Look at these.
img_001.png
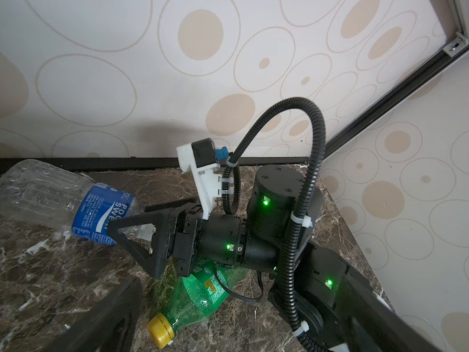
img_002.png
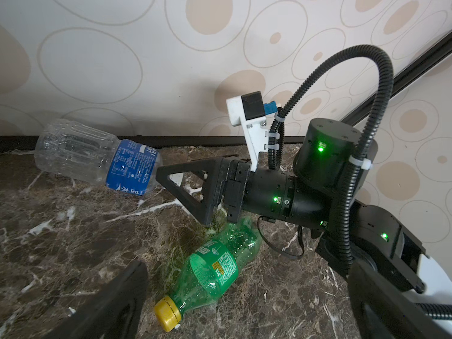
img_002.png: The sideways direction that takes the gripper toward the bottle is left.
